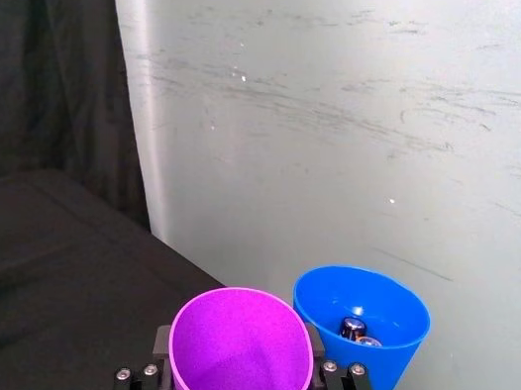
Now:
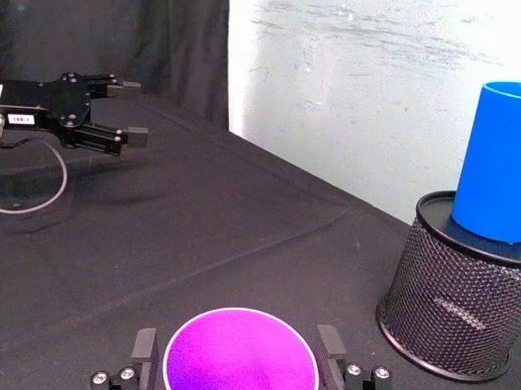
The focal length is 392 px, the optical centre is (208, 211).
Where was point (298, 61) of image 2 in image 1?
[202, 119]
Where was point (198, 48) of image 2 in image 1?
[100, 111]
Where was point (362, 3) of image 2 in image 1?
[252, 66]
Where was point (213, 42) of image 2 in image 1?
[115, 103]
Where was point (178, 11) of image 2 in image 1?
[72, 77]
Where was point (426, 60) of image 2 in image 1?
[317, 124]
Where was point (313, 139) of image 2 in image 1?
[227, 195]
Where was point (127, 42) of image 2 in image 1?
[17, 116]
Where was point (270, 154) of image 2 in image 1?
[165, 246]
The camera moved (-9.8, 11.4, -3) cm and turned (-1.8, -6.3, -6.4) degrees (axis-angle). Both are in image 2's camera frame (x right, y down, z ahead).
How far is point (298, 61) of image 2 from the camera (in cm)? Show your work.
Match in image 1: (202, 119)
Lens distortion: small
Without the rotation = (202, 119) rotated by (1.8, 6.3, 6.4) degrees = (256, 108)
Parallax in y = 108 - 61 = 47 px
Pixels from centre = 108 - 211 = -103 px
Depth = (focal length * move down - pixels from centre * move ahead) / parallax = (392 * 11.4 - (-103) * (-3)) / 47 = (4468.8 - 309) / 47 = 4159.8 / 47 = 88.5 cm
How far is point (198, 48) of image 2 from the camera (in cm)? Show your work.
Match in image 1: (100, 111)
Lens distortion: small
Without the rotation = (100, 111) rotated by (1.8, 6.3, 6.4) degrees = (157, 91)
Parallax in y = 91 - 48 = 43 px
Pixels from centre = 91 - 211 = -120 px
Depth = (focal length * move down - pixels from centre * move ahead) / parallax = (392 * 11.4 - (-120) * (-3)) / 43 = (4468.8 - 360) / 43 = 4108.8 / 43 = 95.6 cm
